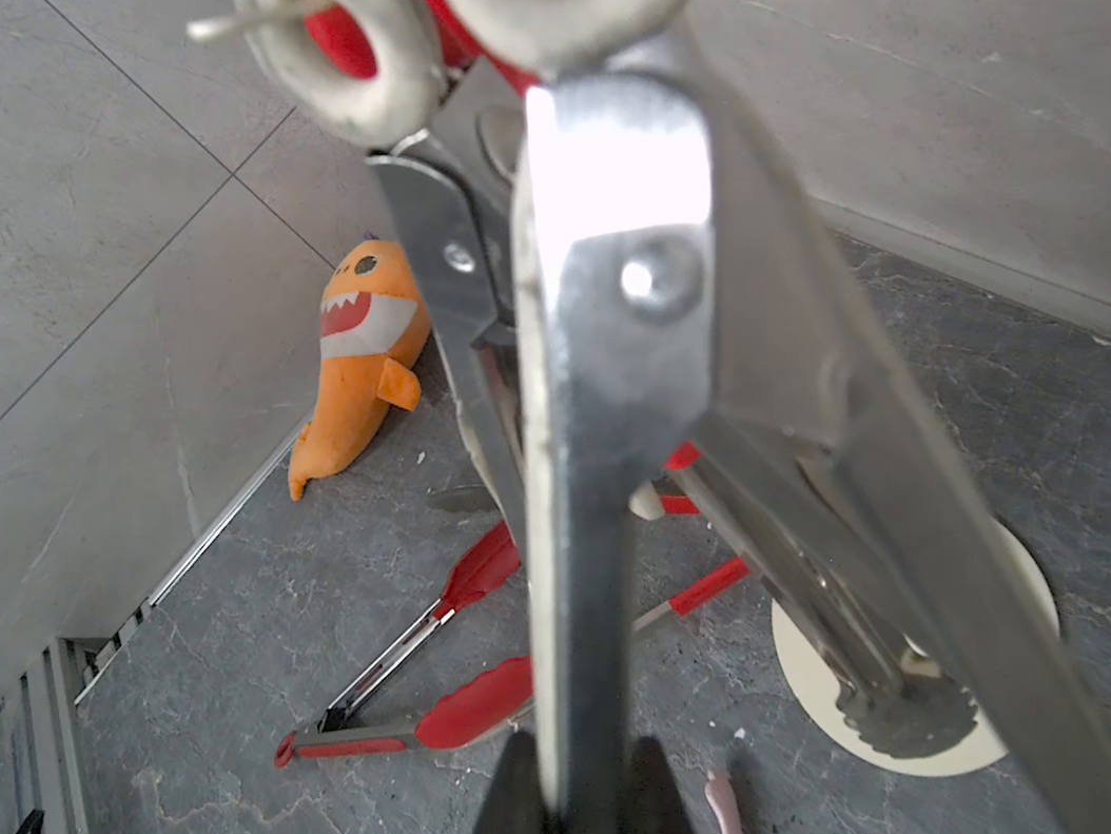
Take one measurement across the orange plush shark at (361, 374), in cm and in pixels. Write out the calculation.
True size ~ 8.4 cm
Opposite edges: (320, 366), (419, 385)
Size in the image = sqrt((419 - 320)**2 + (385 - 366)**2) = 101 px
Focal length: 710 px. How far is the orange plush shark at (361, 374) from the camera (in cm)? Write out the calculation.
Distance = focal length * true size / size in the image = 710 * 8.4 / 101 = 59.0 cm
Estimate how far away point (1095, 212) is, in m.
0.369
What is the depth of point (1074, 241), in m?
0.393
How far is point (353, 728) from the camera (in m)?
0.497
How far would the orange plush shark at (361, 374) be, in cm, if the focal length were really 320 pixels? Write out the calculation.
Distance = focal length * true size / size in the image = 320 * 8.4 / 101 = 26.6 cm
